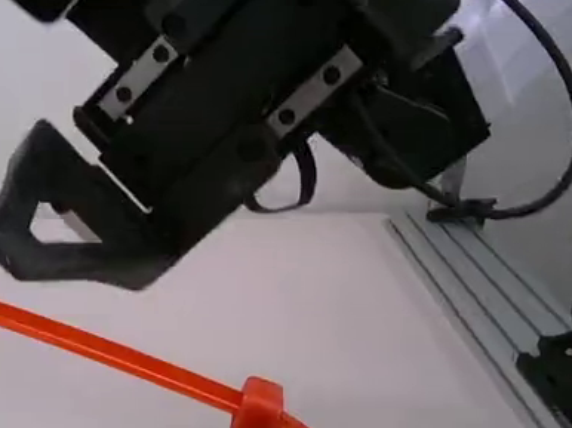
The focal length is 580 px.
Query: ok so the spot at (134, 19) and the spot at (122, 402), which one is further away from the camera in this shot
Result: The spot at (122, 402) is the more distant one.
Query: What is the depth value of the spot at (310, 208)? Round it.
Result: I'd estimate 101 cm.
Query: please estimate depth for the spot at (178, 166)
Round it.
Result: About 21 cm from the camera.
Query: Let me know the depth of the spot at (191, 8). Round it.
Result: Close to 18 cm.
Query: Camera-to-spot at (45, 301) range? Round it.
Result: Around 71 cm.
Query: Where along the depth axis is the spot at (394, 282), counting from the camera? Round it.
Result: The spot at (394, 282) sits about 81 cm away.
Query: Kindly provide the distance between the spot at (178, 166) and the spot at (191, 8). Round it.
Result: I'd say 5 cm.
